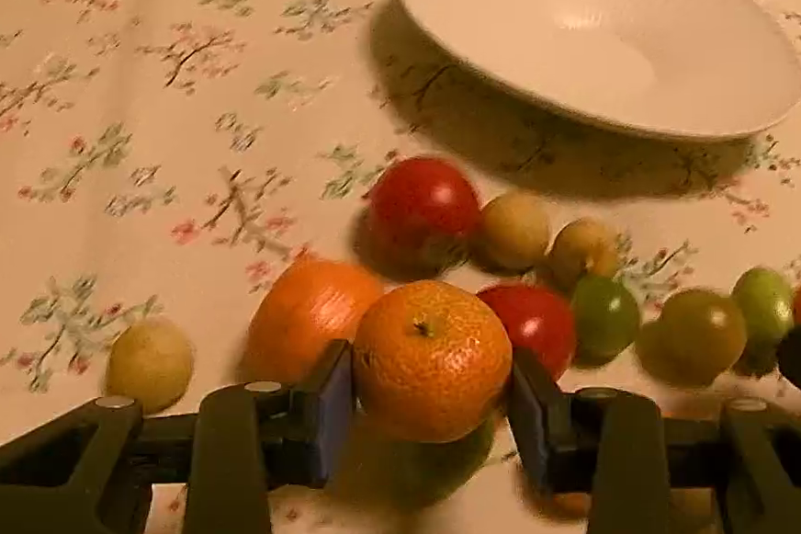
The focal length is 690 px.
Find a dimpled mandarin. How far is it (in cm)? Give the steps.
Pixel: (433, 360)
Edge pixels: (432, 281), (432, 443)
Span in pixels = 443 - 281 = 162 px
Actual span ≈ 3.5 cm
Depth = focal length × actual span / span in pixels = 690 × 3.5 / 162 = 14.9 cm
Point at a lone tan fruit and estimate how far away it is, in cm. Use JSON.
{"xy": [150, 365], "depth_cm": 18.1}
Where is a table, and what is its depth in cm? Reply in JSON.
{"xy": [38, 126], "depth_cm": 26.9}
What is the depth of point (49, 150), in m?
0.26
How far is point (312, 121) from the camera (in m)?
0.29
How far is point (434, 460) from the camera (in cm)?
18.9
